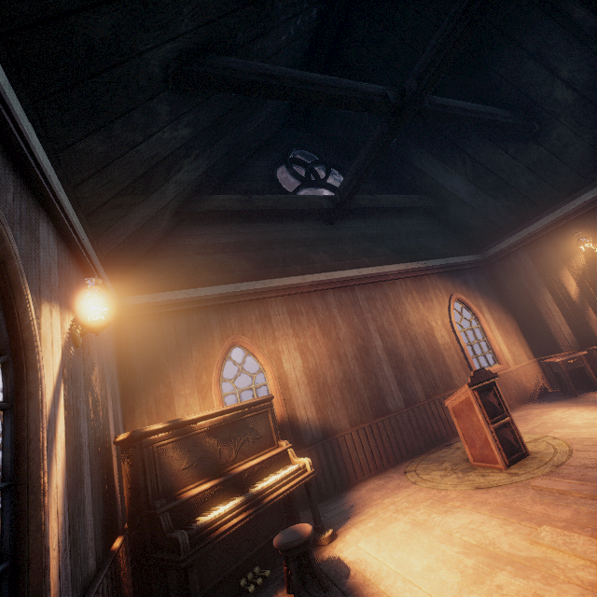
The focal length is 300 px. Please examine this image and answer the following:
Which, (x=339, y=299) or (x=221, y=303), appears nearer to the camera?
(x=221, y=303)

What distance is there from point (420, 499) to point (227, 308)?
14.3 feet

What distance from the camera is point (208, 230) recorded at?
21.0ft

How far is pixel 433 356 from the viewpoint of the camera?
708 centimetres

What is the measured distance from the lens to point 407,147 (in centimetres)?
792

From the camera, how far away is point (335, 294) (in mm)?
6828

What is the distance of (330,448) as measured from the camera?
545cm

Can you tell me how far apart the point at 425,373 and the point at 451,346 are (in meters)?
1.18

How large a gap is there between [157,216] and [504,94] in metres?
7.43

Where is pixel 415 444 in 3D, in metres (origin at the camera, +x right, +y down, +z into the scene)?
(2.37, 2.95, 6.04)

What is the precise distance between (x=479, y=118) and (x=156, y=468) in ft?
24.6

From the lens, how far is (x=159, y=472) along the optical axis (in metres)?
2.98

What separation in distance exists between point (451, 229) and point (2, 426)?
33.7ft

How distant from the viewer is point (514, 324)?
8.49 metres

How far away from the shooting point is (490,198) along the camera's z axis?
7.98 meters

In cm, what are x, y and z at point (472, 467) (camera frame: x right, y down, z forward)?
(262, 255, 450)

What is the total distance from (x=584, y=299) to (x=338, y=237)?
6027 millimetres

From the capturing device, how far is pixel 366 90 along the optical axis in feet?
15.2

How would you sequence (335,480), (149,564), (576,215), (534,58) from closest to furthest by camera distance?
(149,564)
(335,480)
(534,58)
(576,215)

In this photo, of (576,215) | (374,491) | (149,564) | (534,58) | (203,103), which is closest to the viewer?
(149,564)

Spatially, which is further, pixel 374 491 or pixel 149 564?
pixel 374 491

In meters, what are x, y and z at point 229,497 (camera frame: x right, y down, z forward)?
(-0.76, 2.17, 3.26)

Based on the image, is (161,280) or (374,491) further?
(161,280)
